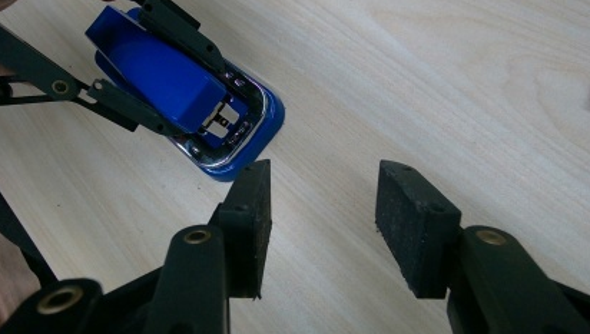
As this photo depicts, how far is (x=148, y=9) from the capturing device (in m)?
0.12

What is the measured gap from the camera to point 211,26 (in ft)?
0.65

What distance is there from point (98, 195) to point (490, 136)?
0.737 feet

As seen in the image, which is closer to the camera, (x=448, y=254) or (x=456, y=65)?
(x=448, y=254)

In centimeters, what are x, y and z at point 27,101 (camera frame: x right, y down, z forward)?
(-10.0, -2.5, 11.7)

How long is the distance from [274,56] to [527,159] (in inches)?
5.54

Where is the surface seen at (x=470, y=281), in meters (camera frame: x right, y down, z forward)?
(0.034, 0.022, 0.060)

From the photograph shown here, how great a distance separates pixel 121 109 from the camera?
12.7 centimetres

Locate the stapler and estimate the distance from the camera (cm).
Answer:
[169, 83], 12.5 cm

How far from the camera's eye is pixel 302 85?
17.5 centimetres

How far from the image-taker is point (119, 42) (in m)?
0.14

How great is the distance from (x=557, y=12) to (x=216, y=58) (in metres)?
0.17

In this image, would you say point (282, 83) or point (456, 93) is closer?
point (456, 93)

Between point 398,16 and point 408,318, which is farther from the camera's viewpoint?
point 398,16

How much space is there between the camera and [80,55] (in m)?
0.22

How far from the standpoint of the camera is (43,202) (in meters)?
0.20

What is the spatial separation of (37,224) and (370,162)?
0.21 meters

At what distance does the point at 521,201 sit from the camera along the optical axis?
0.14 metres
